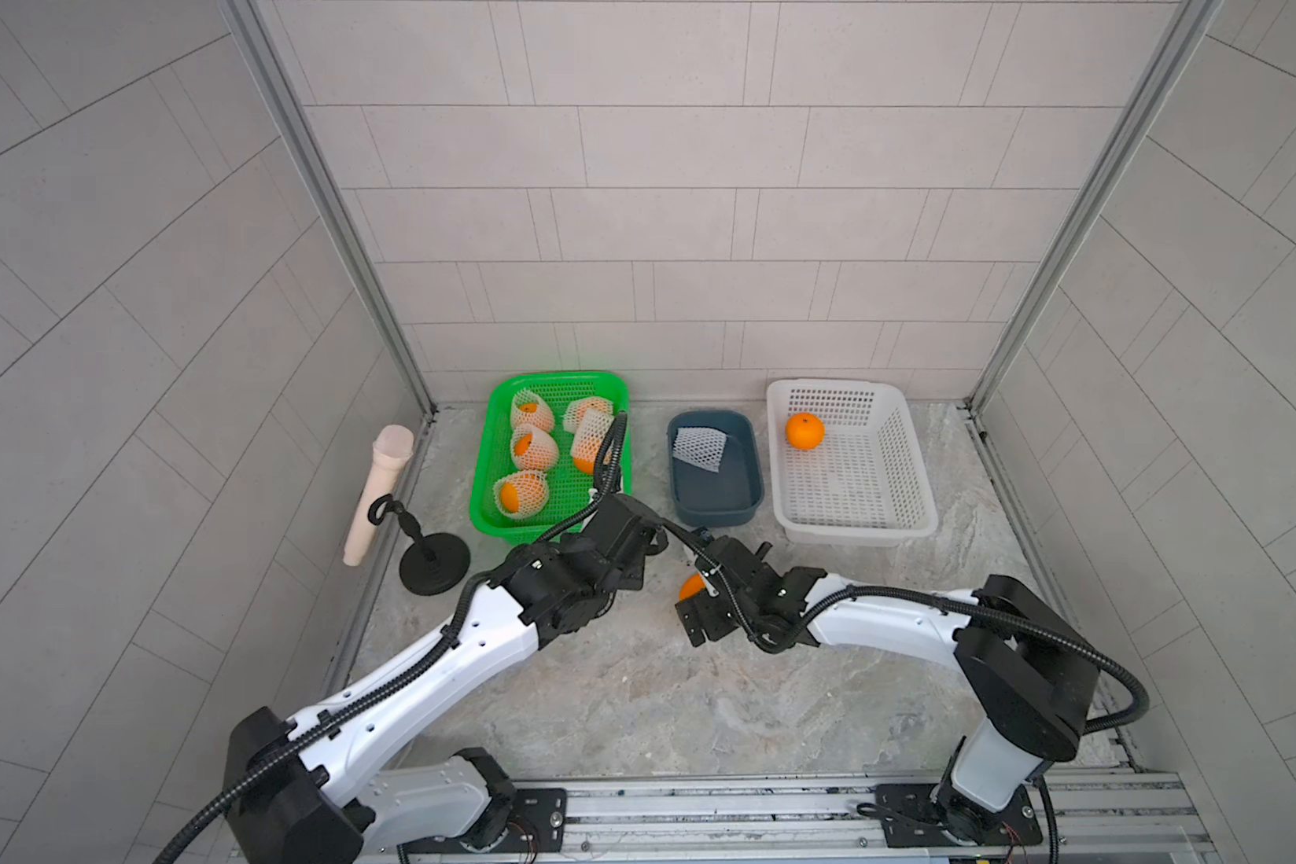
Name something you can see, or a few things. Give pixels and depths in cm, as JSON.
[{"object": "orange front right", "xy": [804, 431], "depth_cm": 112.2}, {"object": "white foam net", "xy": [701, 446], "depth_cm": 108.8}, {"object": "beige microphone", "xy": [392, 444], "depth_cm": 76.3}]
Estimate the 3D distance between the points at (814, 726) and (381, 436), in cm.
71.5
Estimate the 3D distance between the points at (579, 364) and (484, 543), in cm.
40.9
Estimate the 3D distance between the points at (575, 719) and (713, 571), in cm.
33.9
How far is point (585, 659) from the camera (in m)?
0.879
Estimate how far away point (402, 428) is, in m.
0.792
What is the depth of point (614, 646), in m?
0.894
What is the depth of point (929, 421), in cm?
120.3
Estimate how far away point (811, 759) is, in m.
0.795
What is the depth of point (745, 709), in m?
0.837
